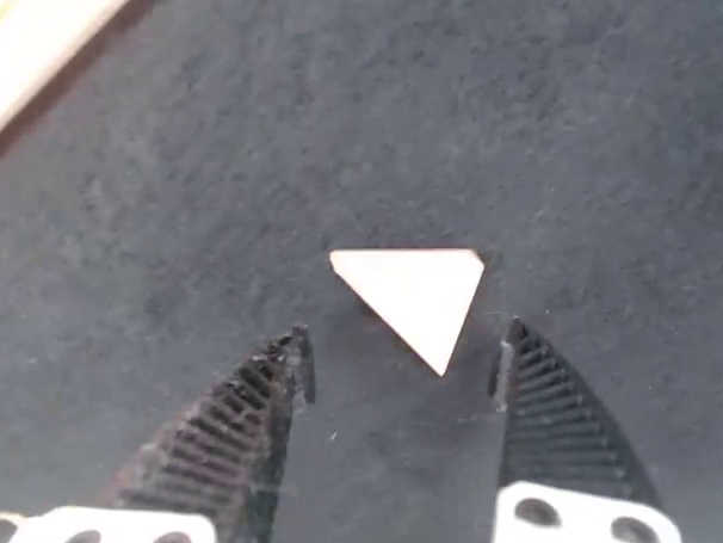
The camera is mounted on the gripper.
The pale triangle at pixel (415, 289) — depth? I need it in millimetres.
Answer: Roughly 136mm.
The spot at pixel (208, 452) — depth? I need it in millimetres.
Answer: Roughly 89mm.
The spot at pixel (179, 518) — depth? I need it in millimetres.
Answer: Roughly 73mm.
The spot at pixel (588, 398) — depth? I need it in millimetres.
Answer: Roughly 99mm.
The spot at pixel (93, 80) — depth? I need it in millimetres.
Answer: Roughly 109mm.
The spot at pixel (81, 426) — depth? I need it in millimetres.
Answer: Roughly 146mm.
